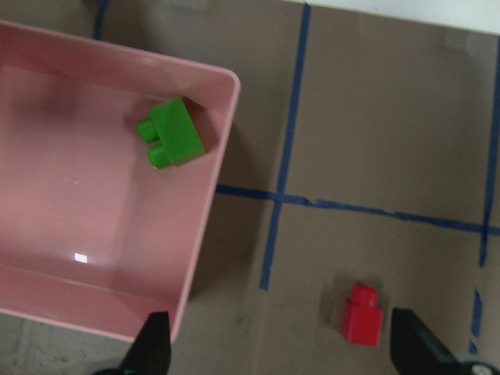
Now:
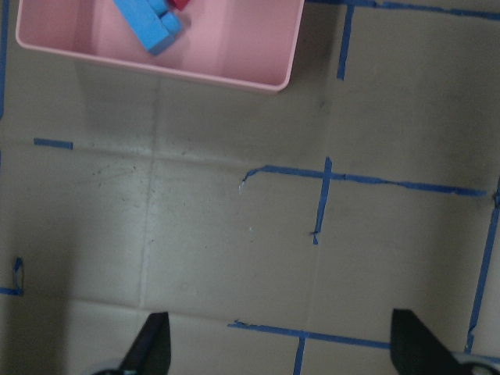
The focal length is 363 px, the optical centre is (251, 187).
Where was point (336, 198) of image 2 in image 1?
out of view
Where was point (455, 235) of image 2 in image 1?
out of view
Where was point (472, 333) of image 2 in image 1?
out of view
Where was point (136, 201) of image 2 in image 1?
out of view
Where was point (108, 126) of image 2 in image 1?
out of view
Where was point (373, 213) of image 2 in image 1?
out of view
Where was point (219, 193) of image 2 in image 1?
out of view
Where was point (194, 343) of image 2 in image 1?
out of view
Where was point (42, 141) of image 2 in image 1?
out of view
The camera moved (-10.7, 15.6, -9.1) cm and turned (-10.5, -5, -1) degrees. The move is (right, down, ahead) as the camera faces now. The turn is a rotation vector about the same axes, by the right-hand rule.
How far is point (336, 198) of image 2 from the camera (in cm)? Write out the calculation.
In image 1: out of view, so can't triangulate
Estimated depth ≈ 51.4 cm
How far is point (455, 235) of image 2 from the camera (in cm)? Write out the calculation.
In image 1: out of view, so can't triangulate
Estimated depth ≈ 50.8 cm
